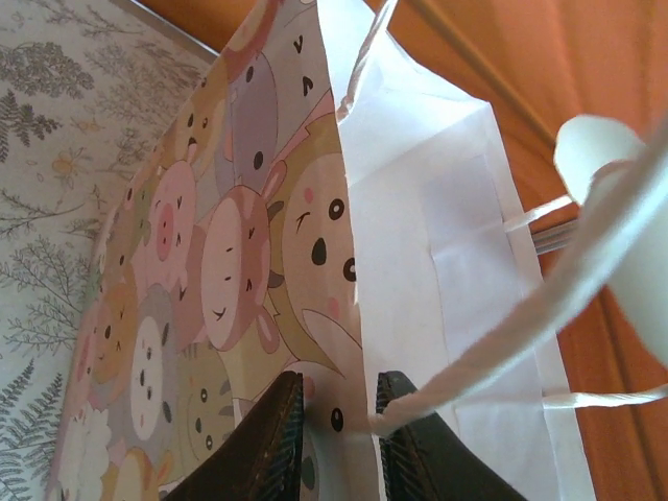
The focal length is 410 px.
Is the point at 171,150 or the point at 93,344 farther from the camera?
the point at 93,344

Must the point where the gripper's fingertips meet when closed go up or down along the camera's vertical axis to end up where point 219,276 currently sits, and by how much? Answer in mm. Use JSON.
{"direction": "up", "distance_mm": 24}

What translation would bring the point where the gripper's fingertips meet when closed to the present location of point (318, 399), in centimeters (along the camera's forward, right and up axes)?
(0.1, -0.5, -0.3)

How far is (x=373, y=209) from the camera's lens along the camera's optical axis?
0.21 metres

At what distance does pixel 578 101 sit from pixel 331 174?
1.941ft

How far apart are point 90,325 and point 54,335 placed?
3.5 centimetres

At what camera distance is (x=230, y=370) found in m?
0.13

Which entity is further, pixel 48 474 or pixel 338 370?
pixel 48 474

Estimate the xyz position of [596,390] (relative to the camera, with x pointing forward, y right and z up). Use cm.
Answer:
(71.5, 46.4, -25.1)

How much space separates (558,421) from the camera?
0.480 feet

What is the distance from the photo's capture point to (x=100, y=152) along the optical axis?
13.11 inches

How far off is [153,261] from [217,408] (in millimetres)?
93

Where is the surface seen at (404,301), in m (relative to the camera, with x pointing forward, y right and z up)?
(0.199, 0.034, -0.025)

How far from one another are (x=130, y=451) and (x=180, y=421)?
50mm

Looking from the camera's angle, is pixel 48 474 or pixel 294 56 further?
pixel 48 474

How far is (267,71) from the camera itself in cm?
13.5

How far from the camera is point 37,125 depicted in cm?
30.7

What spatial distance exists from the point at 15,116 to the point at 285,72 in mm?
284

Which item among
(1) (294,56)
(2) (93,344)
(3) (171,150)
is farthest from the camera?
(2) (93,344)

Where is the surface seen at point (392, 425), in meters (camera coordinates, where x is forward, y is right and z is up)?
(0.073, 0.010, -0.031)

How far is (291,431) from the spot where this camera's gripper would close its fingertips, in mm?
21

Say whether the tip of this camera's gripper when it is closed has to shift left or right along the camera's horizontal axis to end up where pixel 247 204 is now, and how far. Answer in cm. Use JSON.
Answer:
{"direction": "left", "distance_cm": 3.1}

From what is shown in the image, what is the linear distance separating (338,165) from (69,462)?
0.790 feet

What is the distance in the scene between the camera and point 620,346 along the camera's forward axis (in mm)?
710

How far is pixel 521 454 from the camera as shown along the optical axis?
15.1cm

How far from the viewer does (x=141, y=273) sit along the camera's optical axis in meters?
0.21

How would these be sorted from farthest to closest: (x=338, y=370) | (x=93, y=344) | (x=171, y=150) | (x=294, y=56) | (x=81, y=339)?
1. (x=81, y=339)
2. (x=93, y=344)
3. (x=171, y=150)
4. (x=294, y=56)
5. (x=338, y=370)
